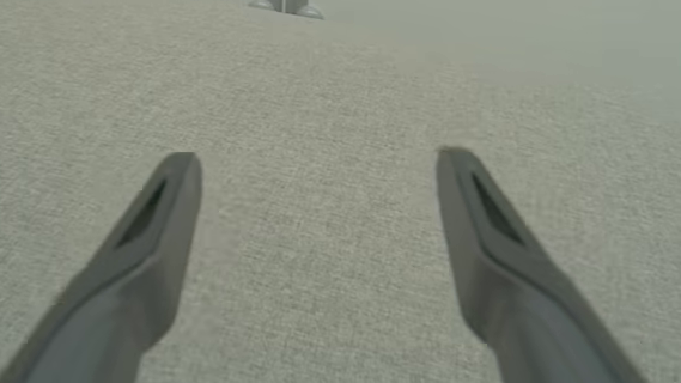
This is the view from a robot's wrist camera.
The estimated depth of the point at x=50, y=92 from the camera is 312 mm.
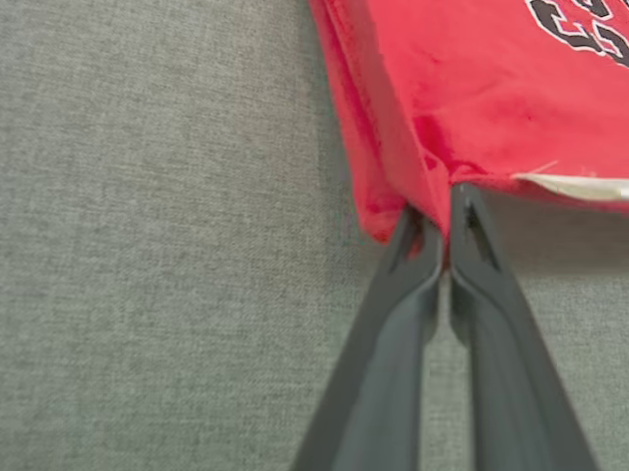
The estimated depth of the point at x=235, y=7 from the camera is 186 mm.
